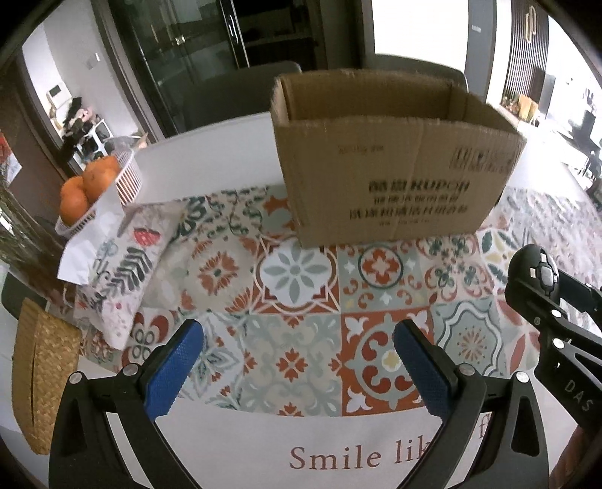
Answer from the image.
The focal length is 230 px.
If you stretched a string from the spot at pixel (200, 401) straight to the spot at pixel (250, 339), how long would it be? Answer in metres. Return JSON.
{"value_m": 0.088}
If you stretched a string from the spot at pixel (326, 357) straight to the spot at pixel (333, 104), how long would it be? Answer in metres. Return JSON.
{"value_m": 0.281}
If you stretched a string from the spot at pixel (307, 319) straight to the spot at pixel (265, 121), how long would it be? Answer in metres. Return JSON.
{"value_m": 0.443}
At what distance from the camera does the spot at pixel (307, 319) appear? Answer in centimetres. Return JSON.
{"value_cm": 21.7}
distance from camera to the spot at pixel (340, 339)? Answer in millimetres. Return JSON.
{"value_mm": 202}
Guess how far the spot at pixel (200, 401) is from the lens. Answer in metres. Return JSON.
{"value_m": 0.182}
